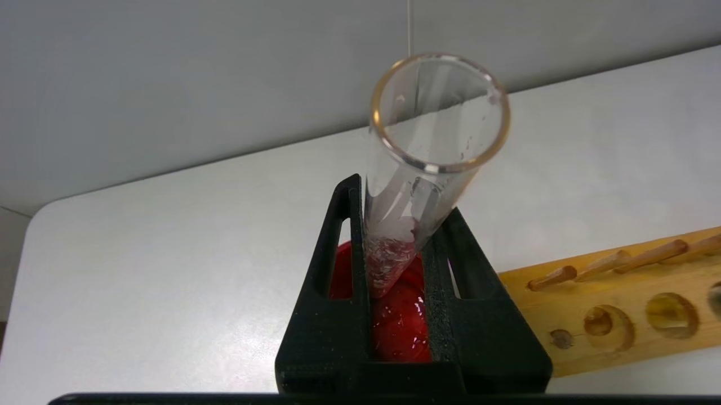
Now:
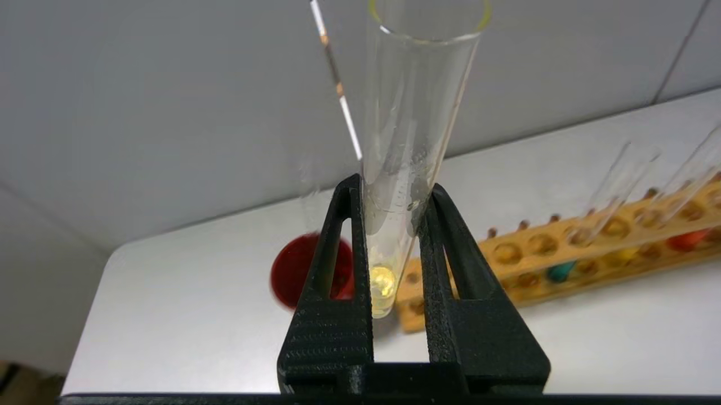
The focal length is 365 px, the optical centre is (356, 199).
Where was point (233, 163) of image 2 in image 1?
[208, 90]
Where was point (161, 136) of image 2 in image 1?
[64, 41]
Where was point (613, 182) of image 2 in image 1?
out of view
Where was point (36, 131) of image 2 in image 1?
out of view
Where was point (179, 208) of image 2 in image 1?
[125, 156]
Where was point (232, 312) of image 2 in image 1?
[226, 321]
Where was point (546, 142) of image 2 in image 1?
[688, 69]
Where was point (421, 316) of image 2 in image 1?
hidden
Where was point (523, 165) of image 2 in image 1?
[653, 105]
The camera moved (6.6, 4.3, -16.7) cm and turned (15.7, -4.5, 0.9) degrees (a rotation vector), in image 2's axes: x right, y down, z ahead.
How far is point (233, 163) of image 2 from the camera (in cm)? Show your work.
Match in image 1: (208, 90)
Lens distortion: small
With the camera's turn undone = (208, 90) rotated by (-15.7, 4.5, -0.9) degrees = (245, 197)
Parallax in y = 197 − 163 = 34 px
Pixels from centre = 197 − 199 = -2 px
Depth = (focal length × move down − pixels from centre × move ahead) ÷ parallax = (365 × 4.3 − (-2) × (-16.7)) ÷ 34 = (1569.5 − 33.4) ÷ 34 = 1536.1 ÷ 34 = 45.2 cm
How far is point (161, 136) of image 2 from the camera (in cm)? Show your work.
Match in image 1: (64, 41)
Lens distortion: small
With the camera's turn undone = (64, 41) rotated by (-15.7, 4.5, -0.9) degrees = (125, 159)
Parallax in x = 125 − 161 = -36 px
Pixels from centre = 125 − 356 = -231 px
Depth = (focal length × move right − pixels from centre × move ahead) ÷ parallax = (365 × 6.6 − (-231) × (-16.7)) ÷ (-36) = (2409 − 3857.7) ÷ (-36) = -1448.7 ÷ (-36) = 40.2 cm
